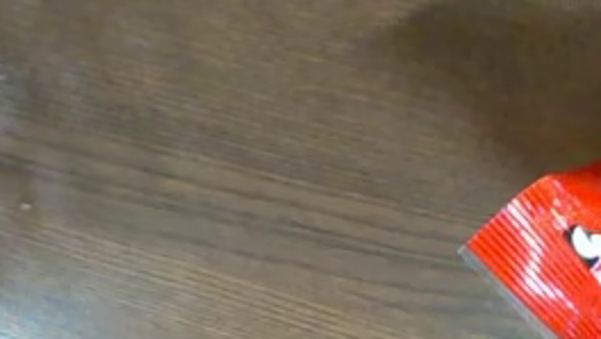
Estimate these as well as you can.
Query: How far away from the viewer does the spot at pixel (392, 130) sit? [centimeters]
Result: Around 23.8 cm
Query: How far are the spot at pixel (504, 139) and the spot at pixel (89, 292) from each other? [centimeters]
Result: Around 15.6 cm
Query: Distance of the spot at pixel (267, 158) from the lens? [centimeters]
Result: Around 24.8 cm
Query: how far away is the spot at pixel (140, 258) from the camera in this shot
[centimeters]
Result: Around 26.6 cm
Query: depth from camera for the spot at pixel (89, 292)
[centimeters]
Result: Around 27.2 cm
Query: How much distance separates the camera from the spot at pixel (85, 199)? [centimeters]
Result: Around 26.5 cm
